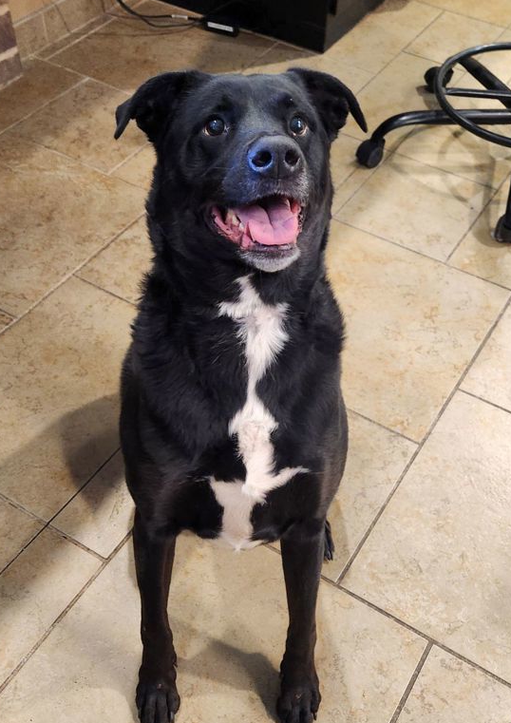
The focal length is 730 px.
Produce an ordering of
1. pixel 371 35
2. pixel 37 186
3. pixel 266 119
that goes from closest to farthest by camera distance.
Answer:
pixel 266 119
pixel 37 186
pixel 371 35

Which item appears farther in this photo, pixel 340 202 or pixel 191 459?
pixel 340 202

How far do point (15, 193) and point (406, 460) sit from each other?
1.50 metres

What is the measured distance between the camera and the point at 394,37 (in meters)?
3.13

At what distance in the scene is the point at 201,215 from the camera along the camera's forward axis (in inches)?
43.5

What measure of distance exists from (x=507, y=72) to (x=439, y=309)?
1429 mm

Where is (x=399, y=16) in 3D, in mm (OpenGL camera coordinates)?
(636, 1526, -3254)

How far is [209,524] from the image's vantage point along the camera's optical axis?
1.24 metres

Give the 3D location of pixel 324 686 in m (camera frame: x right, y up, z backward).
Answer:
(0.13, -0.63, -1.41)

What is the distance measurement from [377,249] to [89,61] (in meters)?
1.46

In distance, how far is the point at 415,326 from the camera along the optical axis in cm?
208

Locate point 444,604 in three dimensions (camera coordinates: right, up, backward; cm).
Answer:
(40, -51, -153)

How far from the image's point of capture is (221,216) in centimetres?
111

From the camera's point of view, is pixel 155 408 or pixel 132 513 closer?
pixel 155 408

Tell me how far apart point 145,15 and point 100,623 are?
8.73 ft

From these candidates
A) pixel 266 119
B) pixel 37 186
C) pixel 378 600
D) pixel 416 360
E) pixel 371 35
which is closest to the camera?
pixel 266 119

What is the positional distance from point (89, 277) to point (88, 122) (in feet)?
2.59

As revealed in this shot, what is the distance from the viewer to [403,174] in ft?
8.31

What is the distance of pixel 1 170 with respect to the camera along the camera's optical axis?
7.92ft

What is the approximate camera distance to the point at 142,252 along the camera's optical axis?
2205 mm

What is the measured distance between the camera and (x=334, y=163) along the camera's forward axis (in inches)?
100

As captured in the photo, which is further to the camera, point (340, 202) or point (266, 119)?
point (340, 202)

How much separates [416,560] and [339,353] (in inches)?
24.0
